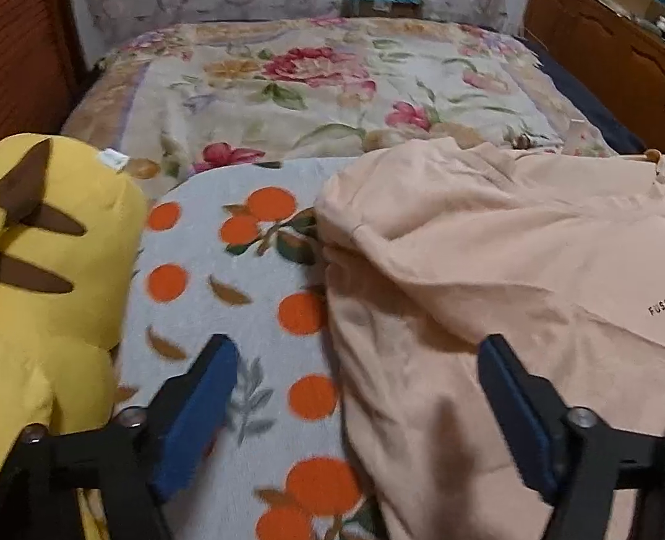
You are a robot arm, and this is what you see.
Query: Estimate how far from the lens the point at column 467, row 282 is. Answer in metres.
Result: 0.143
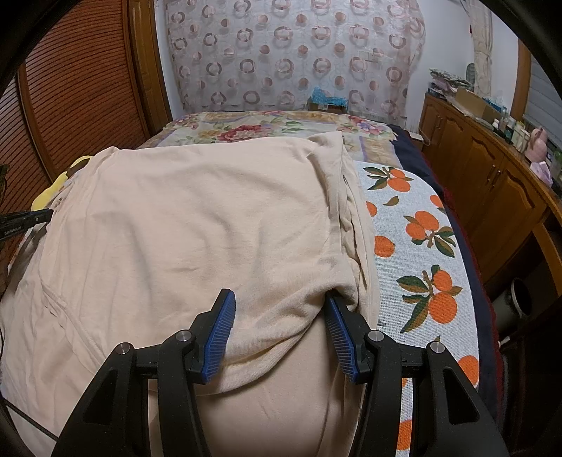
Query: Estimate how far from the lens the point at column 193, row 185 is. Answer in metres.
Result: 0.195
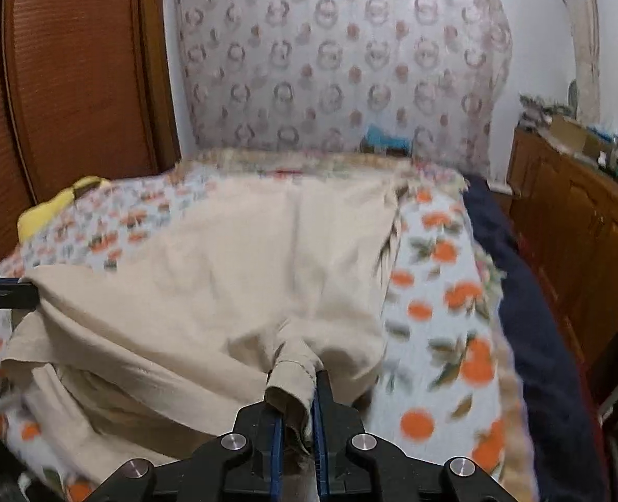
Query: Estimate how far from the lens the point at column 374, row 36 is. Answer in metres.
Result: 1.614
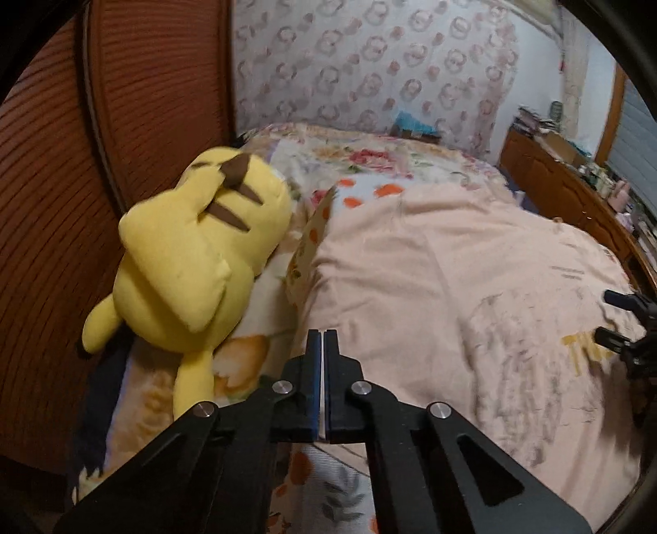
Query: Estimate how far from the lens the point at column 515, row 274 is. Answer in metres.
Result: 0.193
